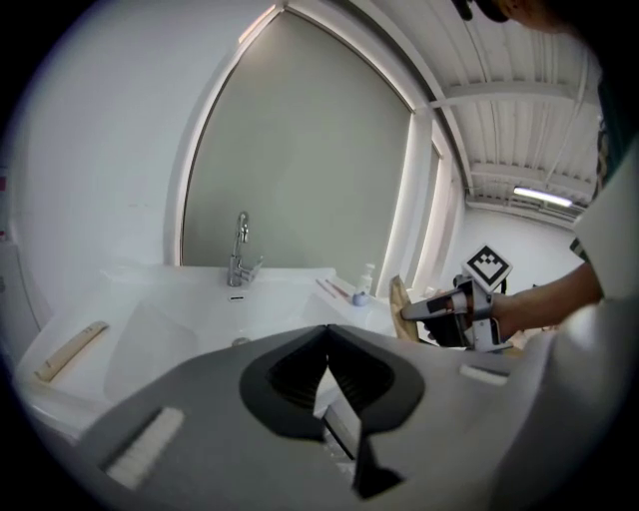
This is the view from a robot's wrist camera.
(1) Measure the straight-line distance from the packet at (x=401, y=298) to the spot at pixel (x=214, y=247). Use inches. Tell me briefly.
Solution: roughly 28.0 in
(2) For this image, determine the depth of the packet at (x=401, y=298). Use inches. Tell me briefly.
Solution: About 9.6 in.
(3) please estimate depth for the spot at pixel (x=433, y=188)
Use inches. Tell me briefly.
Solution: 70.5 in, roughly.
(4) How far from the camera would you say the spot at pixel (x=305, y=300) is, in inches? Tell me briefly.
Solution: Looks like 24.0 in.
